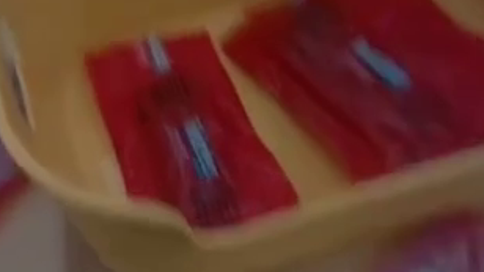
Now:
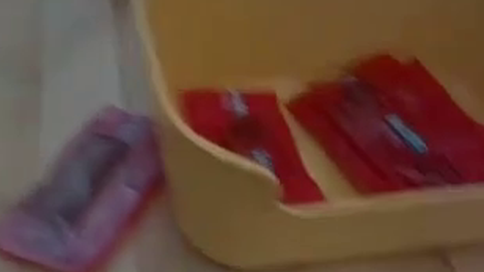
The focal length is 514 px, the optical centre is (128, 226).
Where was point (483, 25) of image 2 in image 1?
out of view
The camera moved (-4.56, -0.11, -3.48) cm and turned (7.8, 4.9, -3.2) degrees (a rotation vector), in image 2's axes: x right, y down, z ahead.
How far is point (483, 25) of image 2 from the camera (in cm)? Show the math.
Same point in image 1: out of view, so can't triangulate
Depth by eye ≈ 26.5 cm
